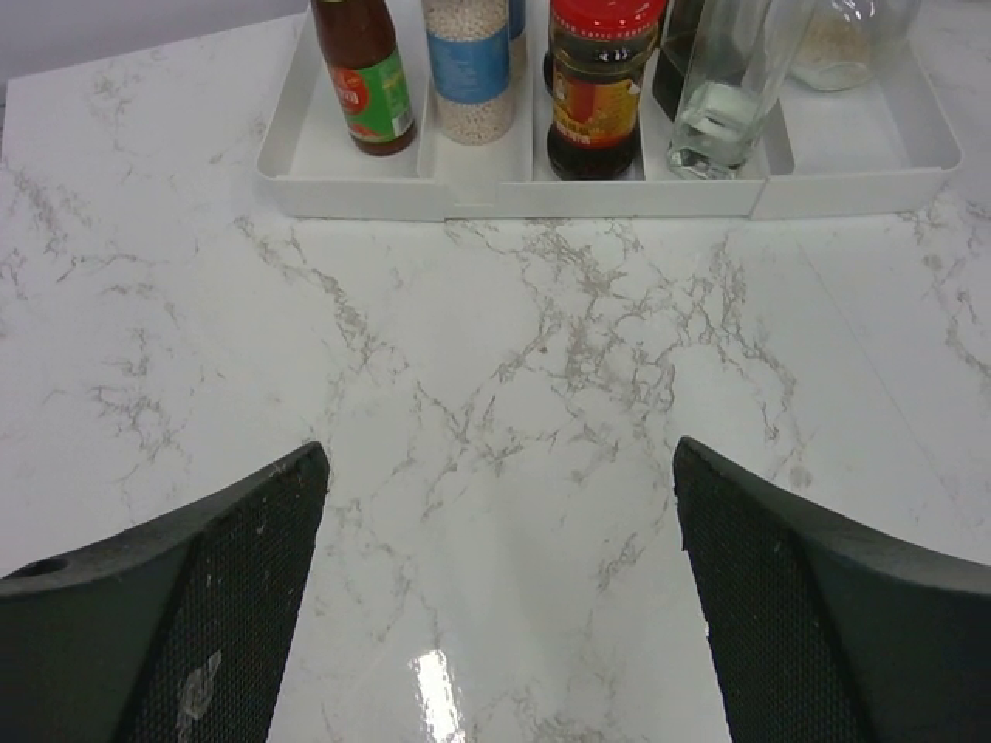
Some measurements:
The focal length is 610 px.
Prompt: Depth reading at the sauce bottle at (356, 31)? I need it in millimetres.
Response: Depth: 388 mm.

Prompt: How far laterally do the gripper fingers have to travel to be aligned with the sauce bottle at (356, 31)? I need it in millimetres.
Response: 93 mm left.

